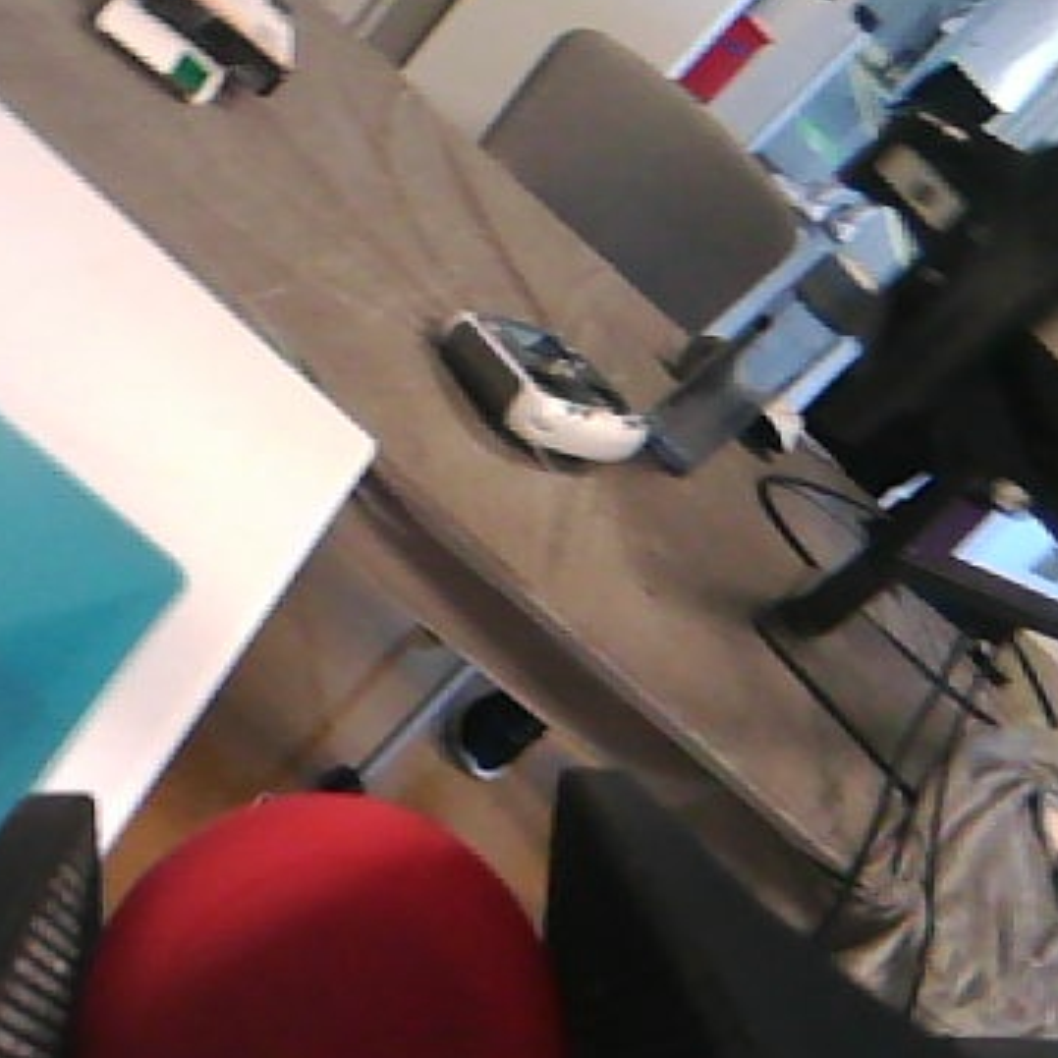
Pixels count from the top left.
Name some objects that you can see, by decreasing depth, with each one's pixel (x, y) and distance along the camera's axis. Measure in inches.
1. gray office chair: [614, 145], 80.4 in
2. white black electronic device: [537, 390], 47.3 in

